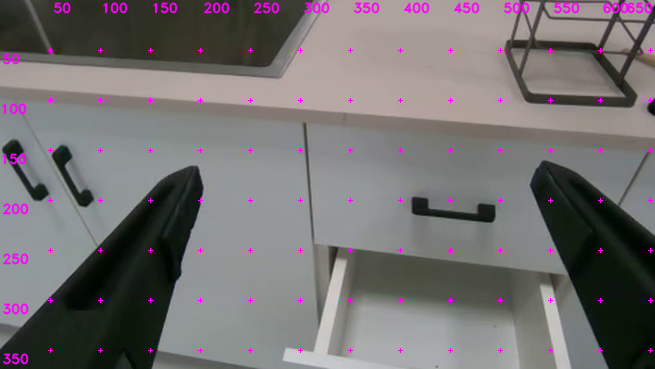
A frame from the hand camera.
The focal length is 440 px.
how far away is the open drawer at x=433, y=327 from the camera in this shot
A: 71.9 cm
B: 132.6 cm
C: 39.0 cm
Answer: A
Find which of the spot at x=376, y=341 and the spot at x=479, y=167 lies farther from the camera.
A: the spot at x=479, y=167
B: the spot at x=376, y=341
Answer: B
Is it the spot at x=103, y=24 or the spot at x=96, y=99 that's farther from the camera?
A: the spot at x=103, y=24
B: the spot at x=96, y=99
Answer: A
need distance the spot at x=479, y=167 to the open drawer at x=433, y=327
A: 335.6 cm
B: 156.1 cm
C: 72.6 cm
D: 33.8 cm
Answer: D
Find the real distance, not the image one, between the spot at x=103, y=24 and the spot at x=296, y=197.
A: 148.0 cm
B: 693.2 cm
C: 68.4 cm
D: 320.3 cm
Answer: C
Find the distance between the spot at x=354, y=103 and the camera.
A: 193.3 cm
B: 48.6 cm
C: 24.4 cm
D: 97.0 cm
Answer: B
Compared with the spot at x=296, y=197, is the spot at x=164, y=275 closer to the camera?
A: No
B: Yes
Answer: B
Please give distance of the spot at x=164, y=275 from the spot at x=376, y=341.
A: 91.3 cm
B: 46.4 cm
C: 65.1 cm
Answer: C
